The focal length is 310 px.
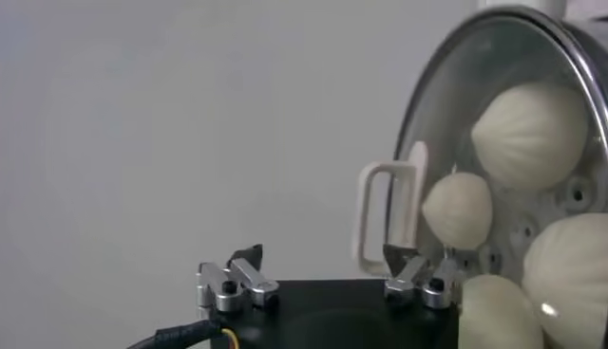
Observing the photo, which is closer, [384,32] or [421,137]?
[421,137]

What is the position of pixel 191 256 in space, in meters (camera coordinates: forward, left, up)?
(0.575, 0.214, -0.146)

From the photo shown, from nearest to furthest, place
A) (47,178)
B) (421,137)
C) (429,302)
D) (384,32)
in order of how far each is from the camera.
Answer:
(429,302)
(421,137)
(384,32)
(47,178)

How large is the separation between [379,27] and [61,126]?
583 mm

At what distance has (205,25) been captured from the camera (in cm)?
53.0

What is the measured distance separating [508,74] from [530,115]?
0.050m

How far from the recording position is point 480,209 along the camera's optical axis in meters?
0.279

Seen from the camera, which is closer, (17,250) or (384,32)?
(384,32)

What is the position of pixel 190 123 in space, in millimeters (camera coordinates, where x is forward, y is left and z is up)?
(548, 205, 95)

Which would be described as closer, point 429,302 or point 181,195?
point 429,302

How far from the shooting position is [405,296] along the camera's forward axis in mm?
152

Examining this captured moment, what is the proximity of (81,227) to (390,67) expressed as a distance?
24.58 inches

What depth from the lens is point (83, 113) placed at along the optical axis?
0.549 meters

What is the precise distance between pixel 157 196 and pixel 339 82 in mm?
384

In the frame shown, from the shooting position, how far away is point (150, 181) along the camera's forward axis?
56.1cm

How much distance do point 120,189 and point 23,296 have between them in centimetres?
27.9

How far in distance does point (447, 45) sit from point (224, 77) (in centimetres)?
38.8

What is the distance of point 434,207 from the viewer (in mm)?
307

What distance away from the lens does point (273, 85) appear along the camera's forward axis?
21.10 inches

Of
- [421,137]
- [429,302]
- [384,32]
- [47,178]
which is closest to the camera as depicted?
[429,302]

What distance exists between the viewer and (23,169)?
1.827ft

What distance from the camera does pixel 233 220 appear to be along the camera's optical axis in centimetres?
56.5

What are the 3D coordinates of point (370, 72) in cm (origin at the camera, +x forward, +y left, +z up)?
(52.9, -10.7, 17.8)
